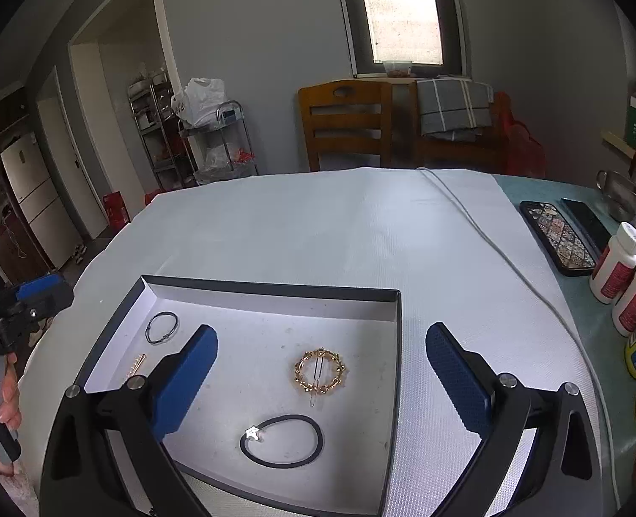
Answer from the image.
So how far away from us is the point at [190, 176] in this picture? Tell me briefly. -> Approximately 224.2 cm.
i need the depth for the point at [198, 115]
Tell me briefly. -> It's about 91.7 cm away.
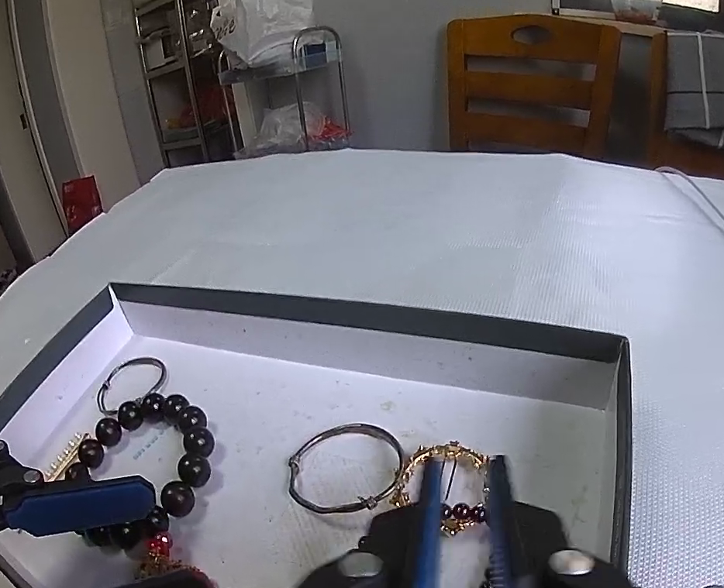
So how far away from us is the point at [578, 365] in this picture? Tell me briefly. -> Approximately 17.6 cm.
i need the depth for the point at [408, 404]
Tell me briefly. -> It's about 20.5 cm away.
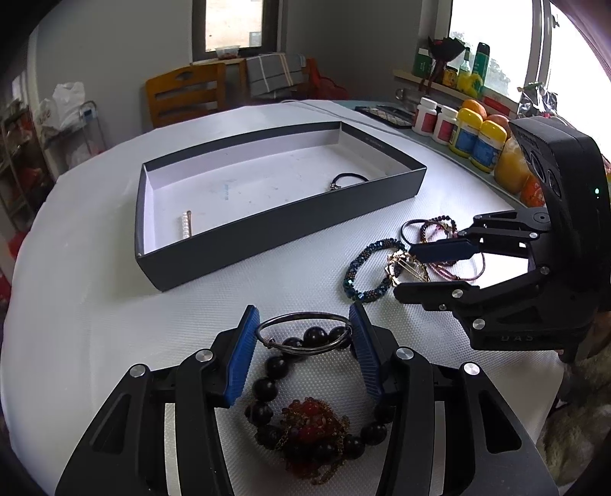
So how far away from us is the point at [294, 203] in this picture? Tell me briefly. -> Approximately 16.8 cm.
i need the depth for the point at [242, 292]
Tell me briefly. -> It's about 16.4 cm away.
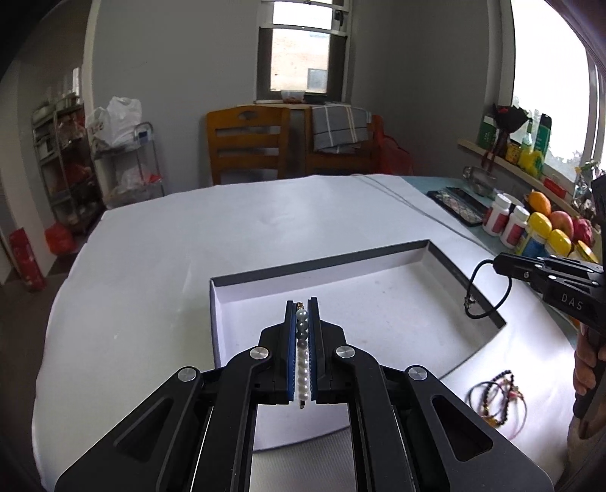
So how far away from us is the point at [452, 324] in this picture? Tell me briefly. -> Approximately 23.2 cm.
i need the depth for the point at [434, 106]
Tell me briefly. -> It's about 88.7 cm away.
